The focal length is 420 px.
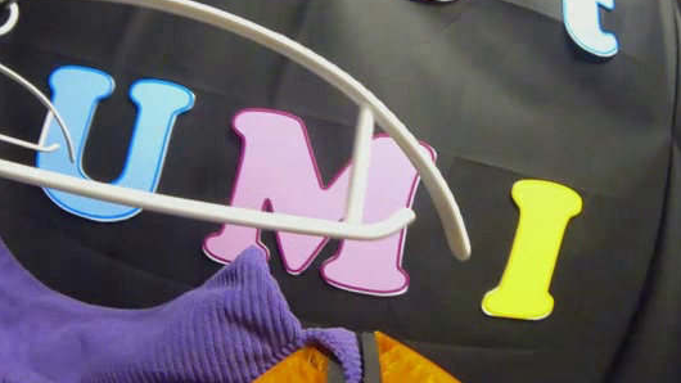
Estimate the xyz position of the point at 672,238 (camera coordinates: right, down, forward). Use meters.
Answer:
(0.709, 0.142, 0.671)

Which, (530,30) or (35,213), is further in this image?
(530,30)

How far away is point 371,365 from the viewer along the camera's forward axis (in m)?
0.12

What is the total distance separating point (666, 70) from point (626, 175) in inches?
14.44

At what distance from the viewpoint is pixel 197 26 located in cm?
66.6

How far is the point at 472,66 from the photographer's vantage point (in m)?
0.70

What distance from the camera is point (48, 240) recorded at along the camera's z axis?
60.1 cm

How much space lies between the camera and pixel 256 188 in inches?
25.80

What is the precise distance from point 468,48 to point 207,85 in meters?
0.48

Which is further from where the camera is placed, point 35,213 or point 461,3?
point 461,3

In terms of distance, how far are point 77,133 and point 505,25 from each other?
2.802 ft

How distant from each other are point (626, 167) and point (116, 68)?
103.1cm

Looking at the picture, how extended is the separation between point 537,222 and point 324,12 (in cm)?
58.2

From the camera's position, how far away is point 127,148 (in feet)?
2.10

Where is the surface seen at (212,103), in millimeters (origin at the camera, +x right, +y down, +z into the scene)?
(-219, -166, 661)

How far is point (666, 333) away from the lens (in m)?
0.61

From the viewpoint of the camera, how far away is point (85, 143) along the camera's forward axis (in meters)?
0.63

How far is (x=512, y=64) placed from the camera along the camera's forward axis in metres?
0.70

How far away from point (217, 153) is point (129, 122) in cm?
17.9

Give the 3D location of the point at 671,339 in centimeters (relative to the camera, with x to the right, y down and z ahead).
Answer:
(67.7, 38.1, 59.9)

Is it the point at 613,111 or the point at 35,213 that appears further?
the point at 613,111
